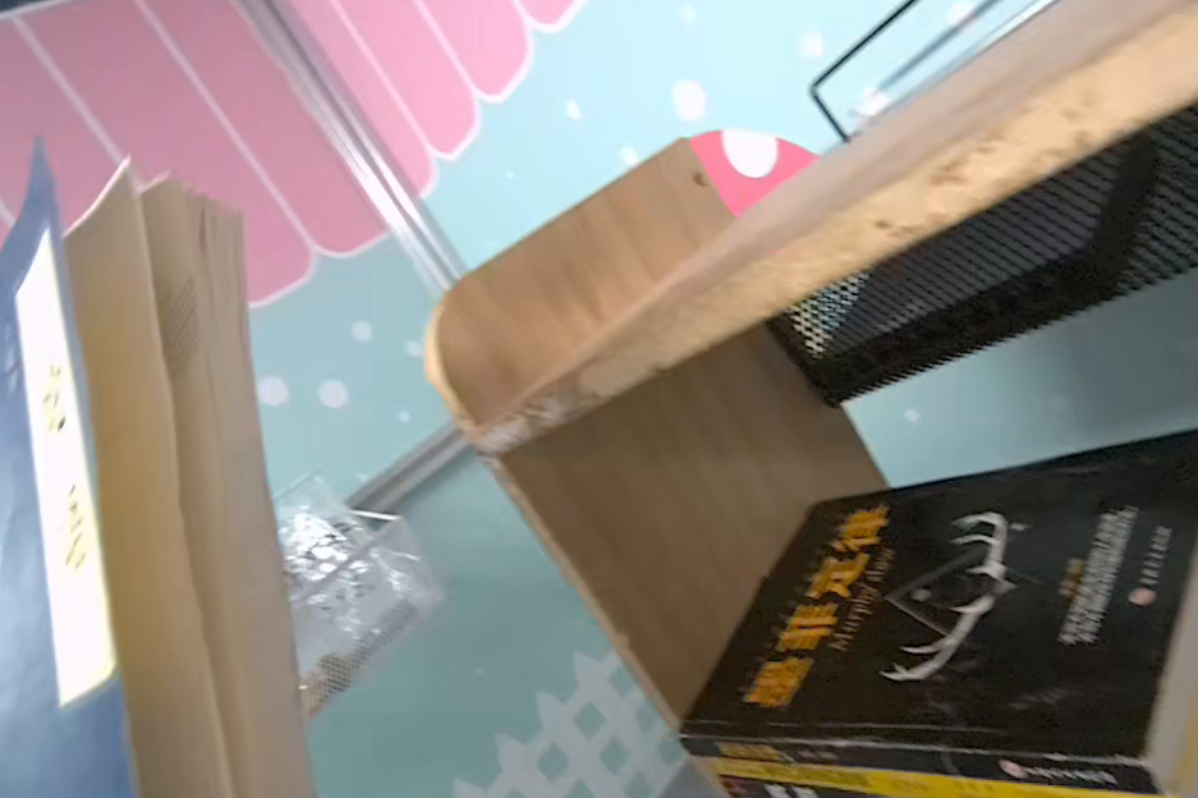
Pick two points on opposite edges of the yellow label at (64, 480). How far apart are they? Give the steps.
Physical size ≈ 9.5 cm
Edges: (39, 249), (87, 690)
Apparent size = √((87 - 39)² + (690 - 249)²) = 444 px
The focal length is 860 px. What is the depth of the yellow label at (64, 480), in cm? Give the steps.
Distance from the camera = focal length · physical size / apparent size = 860 · 9.5 / 444 = 18.4 cm
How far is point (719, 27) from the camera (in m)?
0.607
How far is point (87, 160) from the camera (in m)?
0.783
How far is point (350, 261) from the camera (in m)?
0.903
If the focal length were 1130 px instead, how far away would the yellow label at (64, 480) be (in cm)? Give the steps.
Distance from the camera = focal length · physical size / apparent size = 1130 · 9.5 / 444 = 24.2 cm
